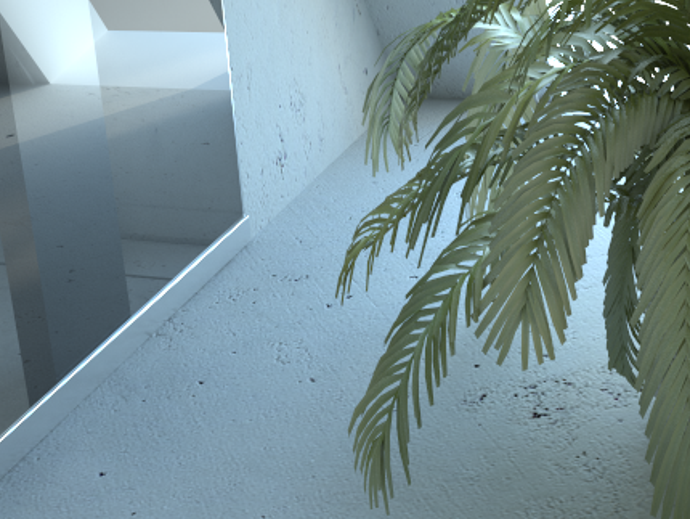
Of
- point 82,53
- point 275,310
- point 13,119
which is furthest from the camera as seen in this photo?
point 275,310

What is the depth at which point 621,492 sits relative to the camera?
199cm

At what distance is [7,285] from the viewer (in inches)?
82.7

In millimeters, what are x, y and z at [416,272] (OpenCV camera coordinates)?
(136, 24, 2720)

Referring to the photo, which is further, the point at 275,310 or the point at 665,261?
the point at 275,310

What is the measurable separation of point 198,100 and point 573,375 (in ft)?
2.87

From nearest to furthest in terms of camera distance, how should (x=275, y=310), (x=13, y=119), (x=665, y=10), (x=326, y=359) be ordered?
(x=665, y=10) < (x=13, y=119) < (x=326, y=359) < (x=275, y=310)

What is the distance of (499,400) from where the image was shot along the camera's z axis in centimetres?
224

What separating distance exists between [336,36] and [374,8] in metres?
0.22

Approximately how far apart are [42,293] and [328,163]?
1.22 metres

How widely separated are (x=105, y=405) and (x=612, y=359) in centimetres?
85

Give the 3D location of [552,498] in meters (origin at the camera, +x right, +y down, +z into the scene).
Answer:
(0.29, 0.33, 1.98)

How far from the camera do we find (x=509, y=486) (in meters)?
2.02

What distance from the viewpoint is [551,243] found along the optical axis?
1.68 meters

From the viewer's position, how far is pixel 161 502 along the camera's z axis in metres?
2.04

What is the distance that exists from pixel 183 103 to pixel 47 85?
46 centimetres

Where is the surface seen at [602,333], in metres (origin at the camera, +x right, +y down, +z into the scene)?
(0.44, 0.12, 2.43)

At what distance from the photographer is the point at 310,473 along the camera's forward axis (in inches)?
82.0

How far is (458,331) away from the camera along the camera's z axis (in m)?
2.47

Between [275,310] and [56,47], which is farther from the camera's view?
[275,310]

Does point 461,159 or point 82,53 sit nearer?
point 461,159

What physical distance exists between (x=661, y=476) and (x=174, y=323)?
3.75ft

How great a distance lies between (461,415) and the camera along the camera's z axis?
2210 mm
